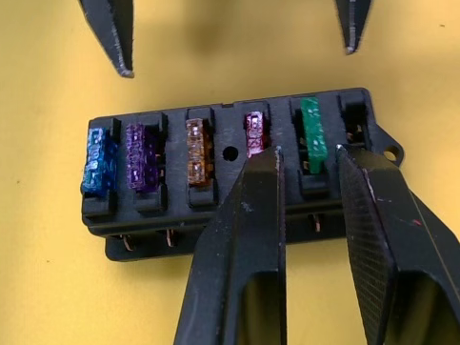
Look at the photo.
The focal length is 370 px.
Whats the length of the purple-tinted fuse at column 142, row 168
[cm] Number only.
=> 2.1
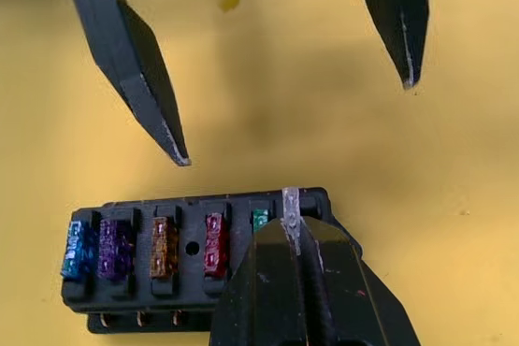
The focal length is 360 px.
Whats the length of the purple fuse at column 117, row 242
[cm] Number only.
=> 2.1
